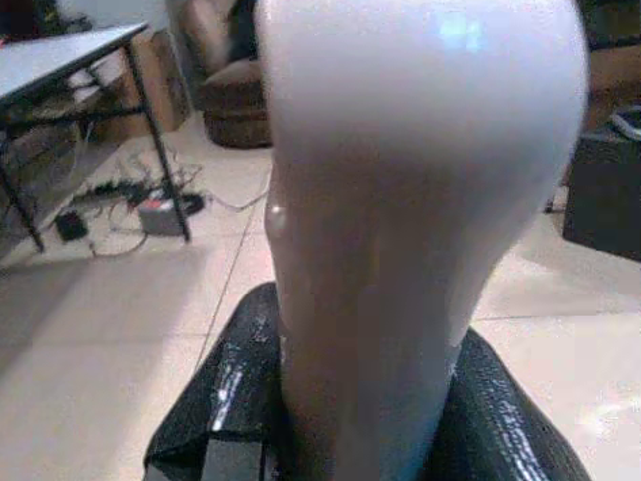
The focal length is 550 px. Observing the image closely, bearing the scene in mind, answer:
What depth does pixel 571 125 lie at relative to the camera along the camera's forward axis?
64mm

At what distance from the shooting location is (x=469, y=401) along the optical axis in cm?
6.7

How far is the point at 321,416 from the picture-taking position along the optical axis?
0.06 meters

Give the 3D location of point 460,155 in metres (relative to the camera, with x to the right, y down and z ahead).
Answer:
(0.015, -0.009, 0.059)

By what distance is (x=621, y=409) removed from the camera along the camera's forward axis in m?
0.96

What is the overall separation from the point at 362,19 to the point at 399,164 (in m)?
0.01

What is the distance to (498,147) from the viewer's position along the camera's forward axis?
5.9 cm

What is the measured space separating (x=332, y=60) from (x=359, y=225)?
18 millimetres

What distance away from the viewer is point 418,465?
67mm

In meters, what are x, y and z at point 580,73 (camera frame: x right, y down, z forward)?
(0.030, -0.019, 0.065)

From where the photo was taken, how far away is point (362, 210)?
6.3 centimetres

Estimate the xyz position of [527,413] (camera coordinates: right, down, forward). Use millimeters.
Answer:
(25, 21, 66)

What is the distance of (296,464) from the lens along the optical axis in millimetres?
66

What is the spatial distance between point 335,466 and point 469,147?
3.9 centimetres

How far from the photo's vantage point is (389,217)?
6.3 cm
